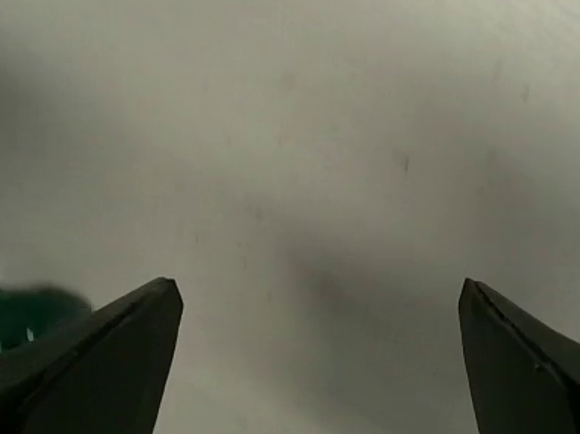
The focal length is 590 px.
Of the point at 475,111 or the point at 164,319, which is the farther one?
the point at 475,111

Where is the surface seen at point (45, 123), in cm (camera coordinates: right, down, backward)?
(-10.1, -3.9, -25.3)

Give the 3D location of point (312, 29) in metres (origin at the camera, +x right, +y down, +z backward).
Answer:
(0.008, -0.066, -0.206)

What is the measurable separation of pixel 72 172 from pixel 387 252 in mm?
136

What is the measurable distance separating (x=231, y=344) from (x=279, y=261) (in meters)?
0.047

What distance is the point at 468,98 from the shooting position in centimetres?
19.6

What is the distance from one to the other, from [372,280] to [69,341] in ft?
0.462

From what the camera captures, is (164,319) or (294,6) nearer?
(164,319)

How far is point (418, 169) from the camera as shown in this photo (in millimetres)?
208

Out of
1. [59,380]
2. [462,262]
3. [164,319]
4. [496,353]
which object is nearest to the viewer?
[59,380]

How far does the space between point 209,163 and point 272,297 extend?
0.059m

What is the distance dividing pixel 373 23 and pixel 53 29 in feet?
0.419

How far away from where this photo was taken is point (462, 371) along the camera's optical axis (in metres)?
0.224

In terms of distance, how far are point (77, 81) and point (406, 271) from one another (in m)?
0.151

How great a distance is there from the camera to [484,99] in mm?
194

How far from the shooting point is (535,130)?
19.1 centimetres

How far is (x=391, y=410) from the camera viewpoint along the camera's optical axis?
9.40 inches

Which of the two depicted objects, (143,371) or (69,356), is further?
(143,371)

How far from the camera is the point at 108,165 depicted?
0.816 ft

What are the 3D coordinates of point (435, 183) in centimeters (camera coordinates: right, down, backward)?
(5.2, -1.2, -20.7)

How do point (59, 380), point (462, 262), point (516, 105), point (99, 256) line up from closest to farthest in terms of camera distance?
point (59, 380) → point (516, 105) → point (462, 262) → point (99, 256)

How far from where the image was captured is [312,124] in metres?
0.216

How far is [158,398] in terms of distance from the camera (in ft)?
0.450
